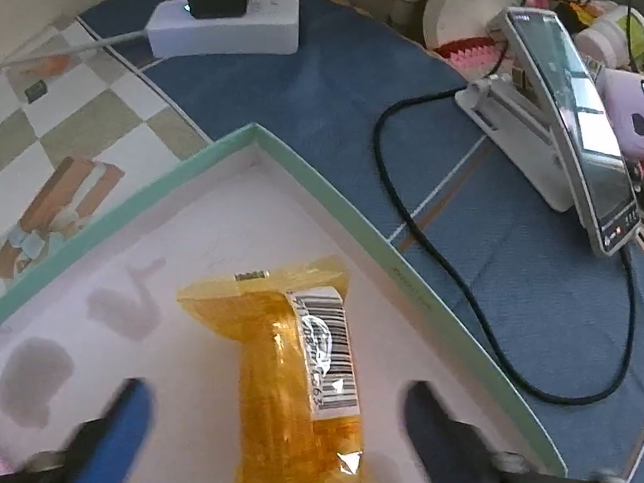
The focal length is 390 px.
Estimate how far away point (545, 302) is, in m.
0.181
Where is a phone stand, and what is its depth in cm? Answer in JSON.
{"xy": [521, 144], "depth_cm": 21.5}
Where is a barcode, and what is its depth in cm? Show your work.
Position in the image: (331, 354)
Endpoints: (313, 288), (338, 416)
Apparent size = sqrt((338 - 313)^2 + (416 - 288)^2) = 130 px
Physical size: about 4.6 cm
Distance from the camera = focal length * physical size / apparent size = 390 * 4.6 / 130 = 13.8 cm
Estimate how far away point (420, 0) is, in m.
0.289
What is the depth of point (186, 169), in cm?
18.5
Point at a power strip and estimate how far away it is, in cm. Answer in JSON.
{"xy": [226, 23], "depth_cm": 23.7}
